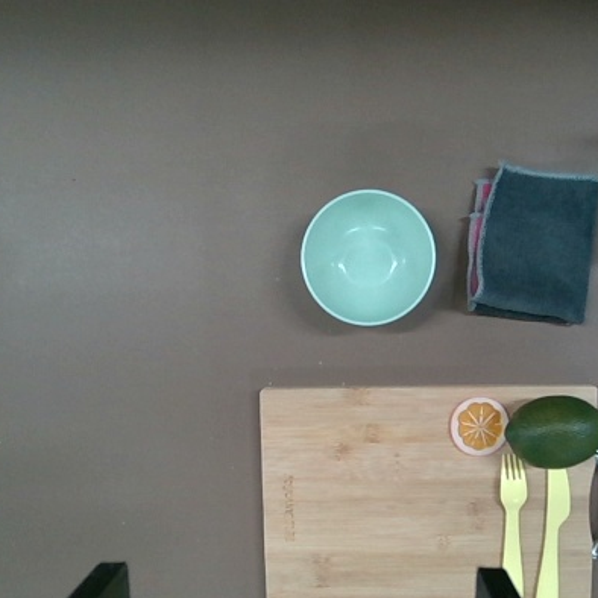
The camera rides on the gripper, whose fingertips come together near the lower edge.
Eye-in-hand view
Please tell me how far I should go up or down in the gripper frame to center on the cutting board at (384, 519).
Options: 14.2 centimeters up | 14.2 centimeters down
14.2 centimeters down
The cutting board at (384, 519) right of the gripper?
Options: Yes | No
Yes
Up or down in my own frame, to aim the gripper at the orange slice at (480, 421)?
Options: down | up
down
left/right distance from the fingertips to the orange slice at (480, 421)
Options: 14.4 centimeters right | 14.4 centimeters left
14.4 centimeters right
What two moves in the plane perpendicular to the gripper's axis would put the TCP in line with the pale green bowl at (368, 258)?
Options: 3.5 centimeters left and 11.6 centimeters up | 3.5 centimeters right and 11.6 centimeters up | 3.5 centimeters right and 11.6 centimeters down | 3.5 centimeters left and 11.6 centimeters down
3.5 centimeters right and 11.6 centimeters up
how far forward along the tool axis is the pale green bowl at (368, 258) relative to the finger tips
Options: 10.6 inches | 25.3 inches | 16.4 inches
16.4 inches
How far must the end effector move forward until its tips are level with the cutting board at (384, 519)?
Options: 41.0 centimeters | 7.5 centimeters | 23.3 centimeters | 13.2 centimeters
41.0 centimeters
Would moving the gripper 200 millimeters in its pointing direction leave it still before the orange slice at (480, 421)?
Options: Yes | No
Yes
